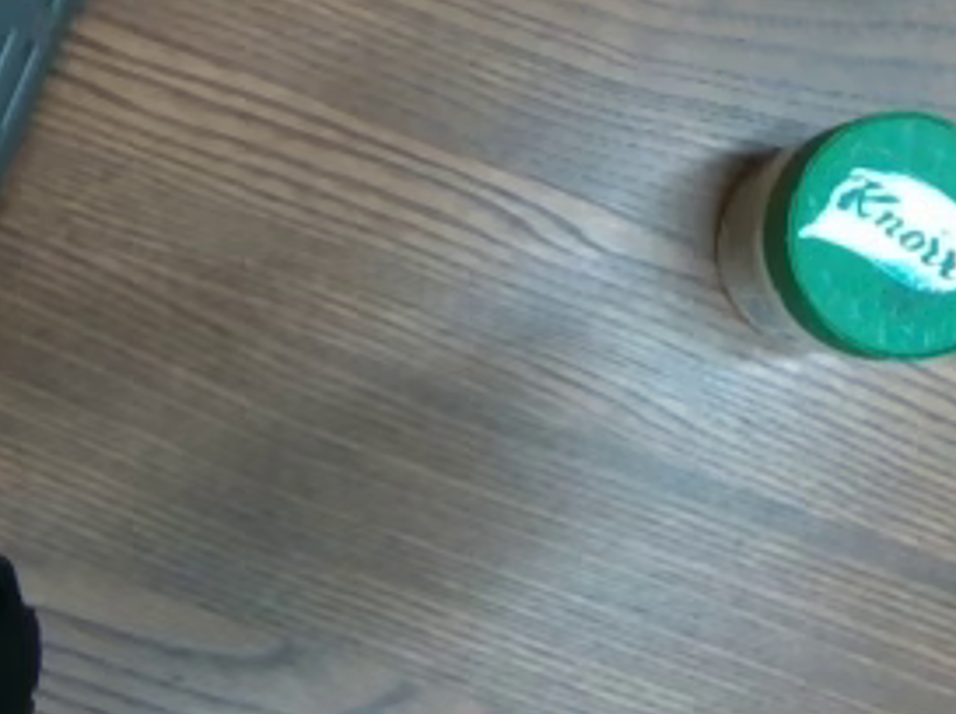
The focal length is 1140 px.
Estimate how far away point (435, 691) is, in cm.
35.8
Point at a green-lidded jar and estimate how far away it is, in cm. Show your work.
Pixel: (873, 250)
Endpoints: (873, 117), (873, 358)
Apparent span = 358 - 117 = 241 px
Physical span ≈ 6.3 cm
Distance from the camera = focal length * physical span / apparent span = 1140 * 6.3 / 241 = 29.8 cm
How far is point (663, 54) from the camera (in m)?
0.380
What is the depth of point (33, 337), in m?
0.354
